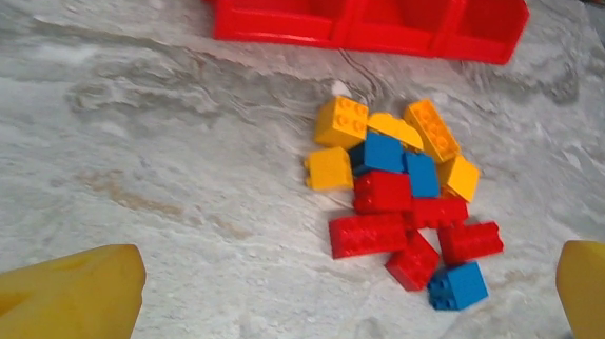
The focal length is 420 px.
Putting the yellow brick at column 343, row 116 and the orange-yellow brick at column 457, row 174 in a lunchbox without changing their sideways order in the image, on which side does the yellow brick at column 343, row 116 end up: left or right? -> Left
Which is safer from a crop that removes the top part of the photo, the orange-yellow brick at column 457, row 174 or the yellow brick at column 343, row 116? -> The orange-yellow brick
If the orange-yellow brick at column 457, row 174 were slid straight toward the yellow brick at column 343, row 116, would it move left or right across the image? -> Left
